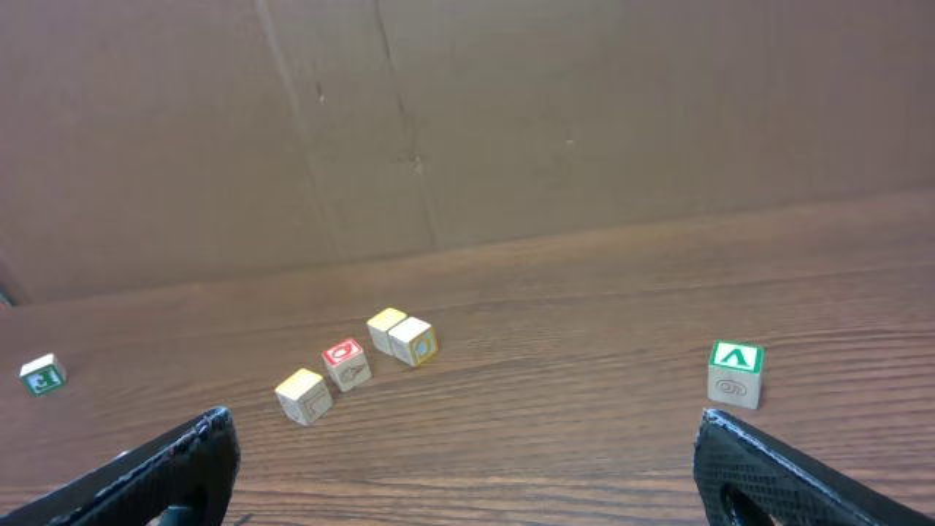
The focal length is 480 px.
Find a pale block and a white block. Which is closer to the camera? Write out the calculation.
Pale block: at (345, 358), depth ≈ 41.2 cm
White block: at (390, 316), depth ≈ 45.9 cm
Depths: 41.2 < 45.9
Answer: pale block
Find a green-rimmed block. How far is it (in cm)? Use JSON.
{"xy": [44, 371], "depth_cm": 52.2}
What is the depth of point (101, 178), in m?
0.71
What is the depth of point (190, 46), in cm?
59.5
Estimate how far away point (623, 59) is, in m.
0.52
